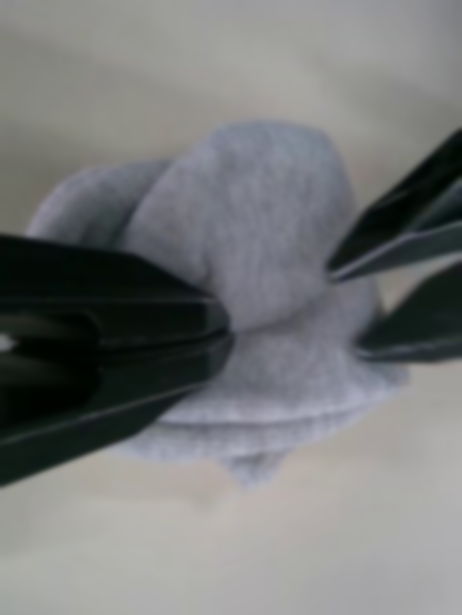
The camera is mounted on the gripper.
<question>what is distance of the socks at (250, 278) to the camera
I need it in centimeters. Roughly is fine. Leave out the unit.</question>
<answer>10</answer>
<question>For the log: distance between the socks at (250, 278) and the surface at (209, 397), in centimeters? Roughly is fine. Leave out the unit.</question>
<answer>3</answer>
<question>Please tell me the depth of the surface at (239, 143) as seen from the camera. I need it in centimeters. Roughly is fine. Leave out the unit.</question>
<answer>9</answer>
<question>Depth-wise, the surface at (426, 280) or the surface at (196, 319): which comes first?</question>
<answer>surface at (196, 319)</answer>
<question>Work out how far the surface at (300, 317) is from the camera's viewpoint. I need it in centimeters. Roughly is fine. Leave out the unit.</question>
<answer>11</answer>
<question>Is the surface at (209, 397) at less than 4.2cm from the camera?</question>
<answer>Nope.</answer>
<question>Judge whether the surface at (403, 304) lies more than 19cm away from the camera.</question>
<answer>Nope.</answer>
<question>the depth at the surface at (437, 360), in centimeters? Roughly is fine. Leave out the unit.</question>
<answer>9</answer>
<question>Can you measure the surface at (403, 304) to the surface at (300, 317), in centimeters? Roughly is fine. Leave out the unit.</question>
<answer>3</answer>
